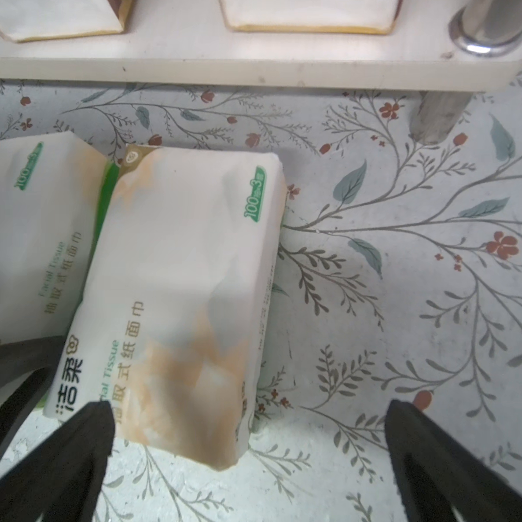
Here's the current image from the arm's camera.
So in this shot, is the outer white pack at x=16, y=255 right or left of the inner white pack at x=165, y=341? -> left
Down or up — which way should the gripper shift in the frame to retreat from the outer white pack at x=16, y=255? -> down
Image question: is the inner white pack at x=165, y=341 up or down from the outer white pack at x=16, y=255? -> down
